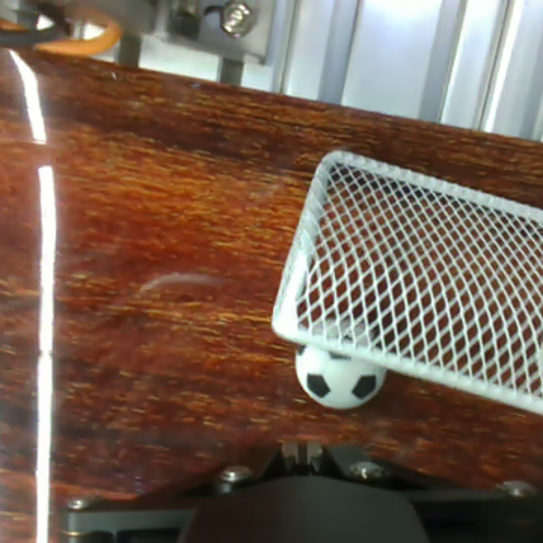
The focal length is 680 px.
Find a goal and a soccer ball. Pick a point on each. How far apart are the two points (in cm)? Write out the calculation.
Goal: pixel (453, 287), depth ~ 27.4 cm
Soccer ball: pixel (341, 376), depth ~ 25.0 cm
Difference in the image plane ~ 5.6 cm
Depth difference = 27.4 - 25.0 = 2.4 cm
Total distance = sqrt(difference in the image plane**2 + depth difference**2) = sqrt(5.6**2 + 2.4**2) = 6.1 cm
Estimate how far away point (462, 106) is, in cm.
26.7
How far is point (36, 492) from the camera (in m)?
0.294
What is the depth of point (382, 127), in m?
0.267
